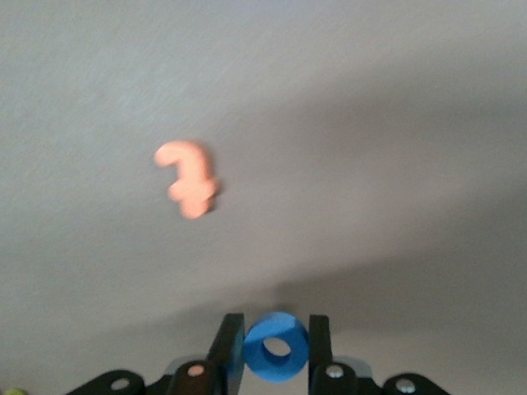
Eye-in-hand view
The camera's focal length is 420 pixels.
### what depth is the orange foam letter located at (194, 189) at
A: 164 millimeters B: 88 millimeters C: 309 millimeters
A

